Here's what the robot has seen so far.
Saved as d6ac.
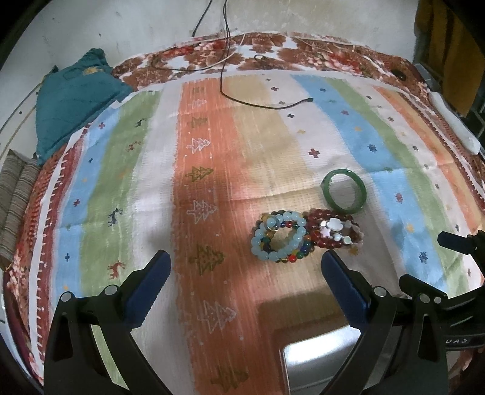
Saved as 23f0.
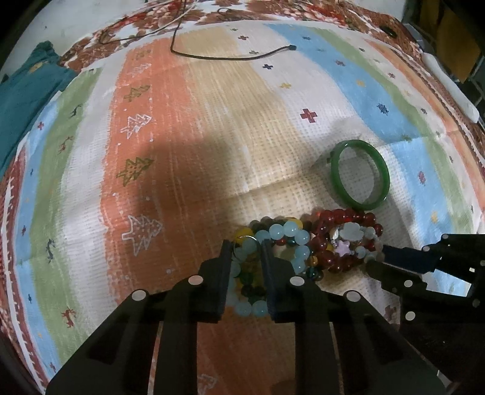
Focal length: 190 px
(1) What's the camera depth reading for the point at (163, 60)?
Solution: 8.8 in.
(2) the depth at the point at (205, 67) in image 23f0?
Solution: 8.4 in.
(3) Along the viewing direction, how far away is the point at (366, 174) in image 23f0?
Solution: 6.4 in.
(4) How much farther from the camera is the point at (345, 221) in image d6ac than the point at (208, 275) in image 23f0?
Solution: 5.9 in.
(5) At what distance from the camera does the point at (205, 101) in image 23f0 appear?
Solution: 7.5 in.
